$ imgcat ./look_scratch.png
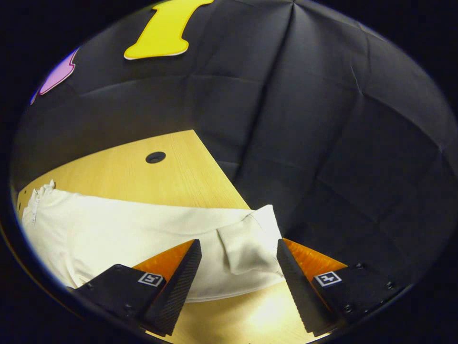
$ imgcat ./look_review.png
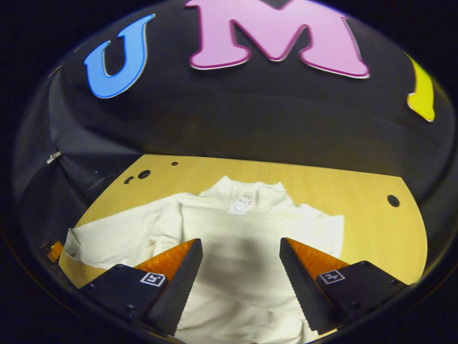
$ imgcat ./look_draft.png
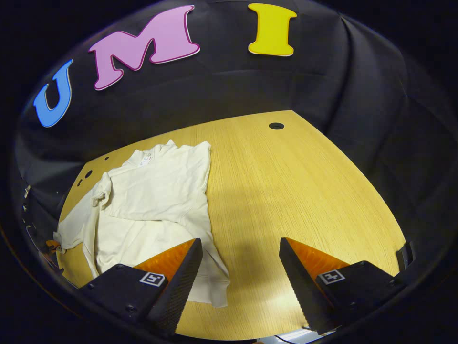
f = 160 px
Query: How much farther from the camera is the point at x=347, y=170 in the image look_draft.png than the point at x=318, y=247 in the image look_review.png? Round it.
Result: 9 centimetres
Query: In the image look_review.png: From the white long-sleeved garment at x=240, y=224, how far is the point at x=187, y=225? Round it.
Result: approximately 11 centimetres
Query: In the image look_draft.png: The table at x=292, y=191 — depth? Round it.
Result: approximately 29 centimetres
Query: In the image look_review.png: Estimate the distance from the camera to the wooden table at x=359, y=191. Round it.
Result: approximately 31 centimetres
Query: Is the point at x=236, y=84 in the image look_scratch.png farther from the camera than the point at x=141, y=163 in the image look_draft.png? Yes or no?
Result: no
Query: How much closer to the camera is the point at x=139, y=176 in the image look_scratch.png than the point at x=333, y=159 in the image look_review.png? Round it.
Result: 8 centimetres
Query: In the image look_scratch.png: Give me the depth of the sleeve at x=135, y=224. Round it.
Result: approximately 20 centimetres
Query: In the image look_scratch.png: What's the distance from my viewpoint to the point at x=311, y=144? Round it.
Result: approximately 40 centimetres
